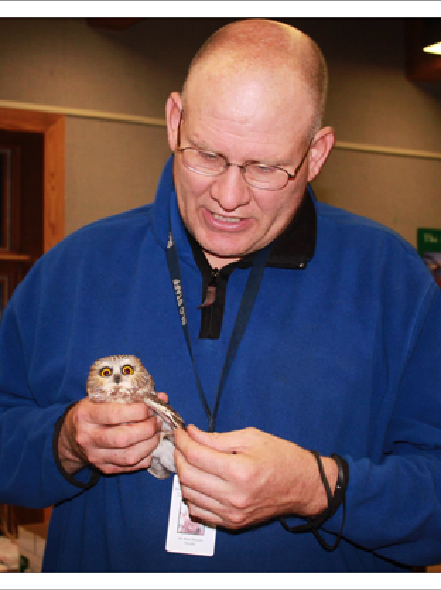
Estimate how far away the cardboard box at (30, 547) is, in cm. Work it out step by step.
Edge pixels: (33, 523), (29, 572)
Actual size ≈ 21.3 cm
Size in pixels = sqrt((33 - 29)^2 + (572 - 523)^2) = 49 px
Focal length ≈ 720 px
Distance from the camera = focal length * actual size / size in pixels = 720 * 21.3 / 49 = 313.0 cm
